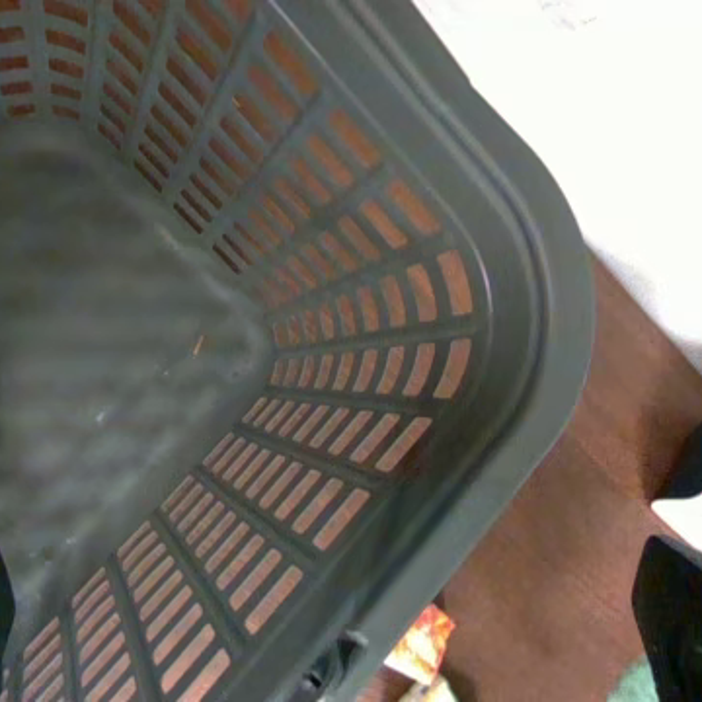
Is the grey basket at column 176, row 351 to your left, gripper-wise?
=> Yes
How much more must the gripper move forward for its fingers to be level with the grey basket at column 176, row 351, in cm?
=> About 30.7 cm
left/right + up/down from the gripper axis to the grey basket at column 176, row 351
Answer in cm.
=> 10.1 cm to the left, 11.2 cm down
